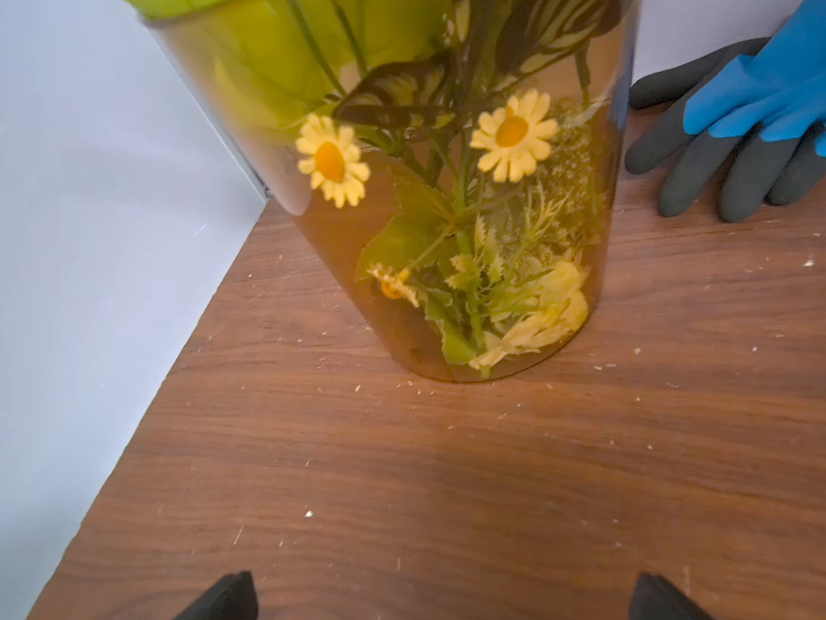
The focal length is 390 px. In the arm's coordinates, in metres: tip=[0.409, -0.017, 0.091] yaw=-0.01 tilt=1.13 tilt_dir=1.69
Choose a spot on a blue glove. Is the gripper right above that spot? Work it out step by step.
Blue glove: at (797, 93)
Where the gripper would land: (484, 617)
Offset right in the image ~ 0.198 m
Offset up in the image ~ 0.224 m
Image right, in the arm's axes = (cos(yaw), sin(yaw)) = (cos(-0.01), sin(-0.01)) = (1.000, -0.010)
Image up, in the arm's axes = (-sin(yaw), cos(yaw)) = (0.010, 1.000)
Move = offset right * image right + offset up * image up = 0.198 * (1.000, -0.010) + 0.224 * (0.010, 1.000) = (0.200, 0.222) m
New position = tip + move = (0.409, -0.017) + (0.200, 0.222) = (0.609, 0.205) m
Length of the move = sqrt(0.200**2 + 0.222**2) = 0.299 m
Lined up (within 0.02 m)? 0.299 >= 0.02, so no
